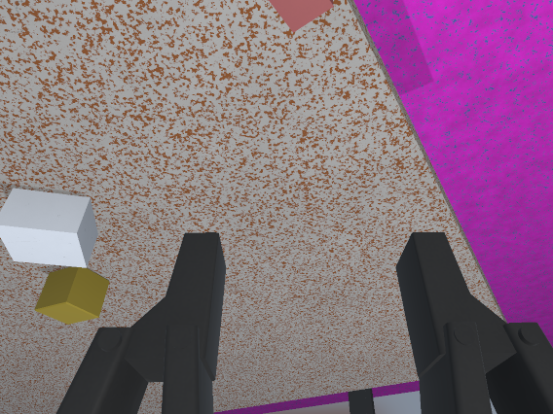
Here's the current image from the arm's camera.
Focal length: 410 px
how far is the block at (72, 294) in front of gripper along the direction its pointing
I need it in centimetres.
10.6

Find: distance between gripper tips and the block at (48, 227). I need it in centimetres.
26.0

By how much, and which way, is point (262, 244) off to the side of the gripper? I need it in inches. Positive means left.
+1.3

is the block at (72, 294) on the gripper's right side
No

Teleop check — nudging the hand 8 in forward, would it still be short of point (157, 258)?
No

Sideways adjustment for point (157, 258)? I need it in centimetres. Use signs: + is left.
+13.7

